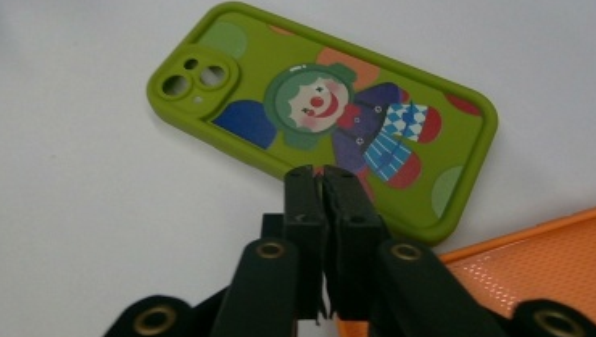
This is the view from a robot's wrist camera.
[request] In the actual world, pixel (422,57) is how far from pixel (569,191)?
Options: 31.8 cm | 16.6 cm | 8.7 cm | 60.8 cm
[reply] 8.7 cm
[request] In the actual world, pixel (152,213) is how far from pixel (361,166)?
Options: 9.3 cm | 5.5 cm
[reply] 9.3 cm
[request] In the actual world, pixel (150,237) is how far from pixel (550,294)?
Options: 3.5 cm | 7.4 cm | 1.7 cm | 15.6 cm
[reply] 15.6 cm
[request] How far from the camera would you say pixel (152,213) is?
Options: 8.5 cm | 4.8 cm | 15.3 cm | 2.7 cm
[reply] 15.3 cm
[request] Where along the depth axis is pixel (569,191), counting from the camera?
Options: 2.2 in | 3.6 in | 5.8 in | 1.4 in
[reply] 5.8 in
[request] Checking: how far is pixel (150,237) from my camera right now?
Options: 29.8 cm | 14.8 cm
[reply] 14.8 cm
